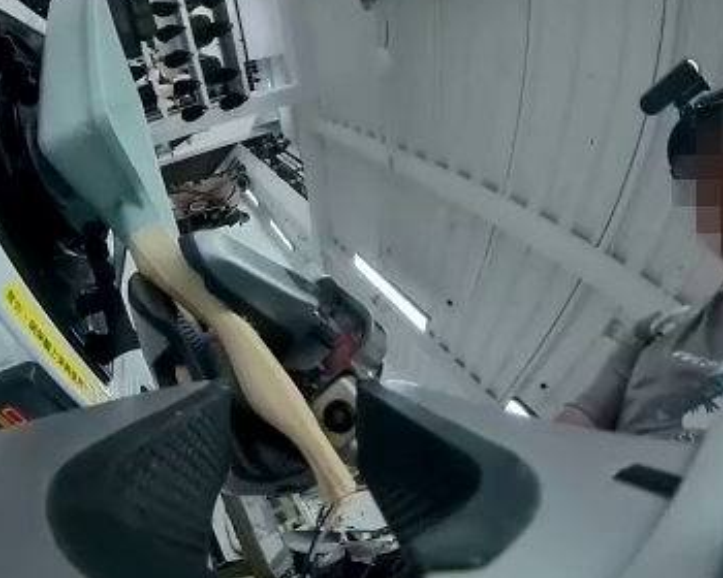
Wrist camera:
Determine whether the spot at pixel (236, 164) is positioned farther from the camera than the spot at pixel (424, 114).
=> Yep
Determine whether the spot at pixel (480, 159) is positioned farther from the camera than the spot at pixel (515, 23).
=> Yep
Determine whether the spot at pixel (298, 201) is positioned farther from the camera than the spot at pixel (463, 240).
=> Yep
